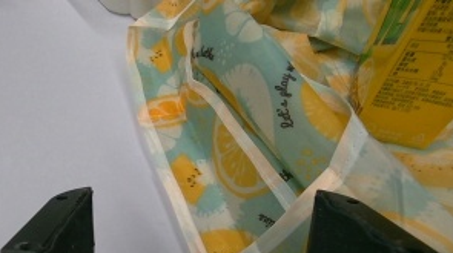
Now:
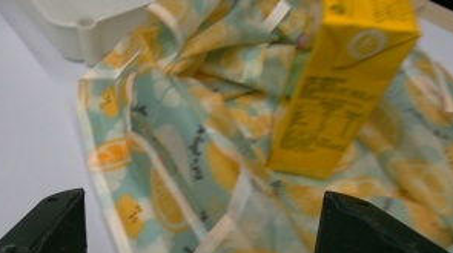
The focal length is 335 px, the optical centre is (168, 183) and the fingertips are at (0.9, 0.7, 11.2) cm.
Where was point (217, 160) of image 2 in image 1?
[314, 102]
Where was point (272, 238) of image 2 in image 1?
[399, 197]
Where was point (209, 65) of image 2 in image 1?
[277, 16]
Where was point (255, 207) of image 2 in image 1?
[374, 157]
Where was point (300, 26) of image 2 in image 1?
out of view
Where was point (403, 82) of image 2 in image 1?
out of view
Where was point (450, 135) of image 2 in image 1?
out of view
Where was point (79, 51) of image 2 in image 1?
[126, 1]
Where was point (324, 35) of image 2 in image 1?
out of view
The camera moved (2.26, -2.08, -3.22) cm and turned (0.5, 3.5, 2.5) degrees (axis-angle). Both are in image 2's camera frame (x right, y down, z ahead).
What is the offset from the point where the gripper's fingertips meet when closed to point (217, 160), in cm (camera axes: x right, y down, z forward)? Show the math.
In image 1: (314, 102)
Lens distortion: small
With the camera's turn undone = (314, 102) rotated by (-0.5, -3.5, -2.5) degrees = (287, 101)
Shift in x = 287 - 217 = 70 px
Pixels from centre = 287 - 168 = 119 px
Depth = (focal length · move right - pixels from centre · move ahead) / shift = (335 · 2.26 - 119 · (-3.22)) / 70 = (757.1 - (-383.18)) / 70 = 1140.28 / 70 = 16.3 cm
Right of the camera = (x - centre x) · depth / focal length = (217 - 168) · 16.3 / 335 = 2.4 cm
Down from the camera = (y - centre y) · depth / focal length = (160 - 183) · 16.3 / 335 = -1.1 cm
Offset = (right, down, depth) - fingertips = (2.4, -1.1, 16.3) - (0.9, 0.7, 11.2) = (1.5, -1.8, 5.1) cm
Between the fingers? no
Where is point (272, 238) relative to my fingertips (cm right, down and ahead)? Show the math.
In image 1: (399, 197)
Lens distortion: small
With the camera's turn undone = (399, 197) rotated by (-0.5, -3.5, -2.5) degrees = (370, 190)
Shift in x = 370 - 272 = 98 px
Pixels from centre = 370 - 168 = 202 px
Depth = (focal length · move right - pixels from centre · move ahead) / shift = (335 · 2.26 - 202 · (-3.22)) / 98 = (757.1 - (-650.44)) / 98 = 1407.54 / 98 = 14.4 cm
Right of the camera = (x - centre x) · depth / focal length = (272 - 168) · 14.4 / 335 = 4.5 cm
Down from the camera = (y - centre y) · depth / focal length = (238 - 183) · 14.4 / 335 = 2.4 cm
Offset = (right, down, depth) - fingertips = (4.5, 2.4, 14.4) - (0.9, 0.7, 11.2) = (3.6, 1.7, 3.2) cm
Between the fingers? no
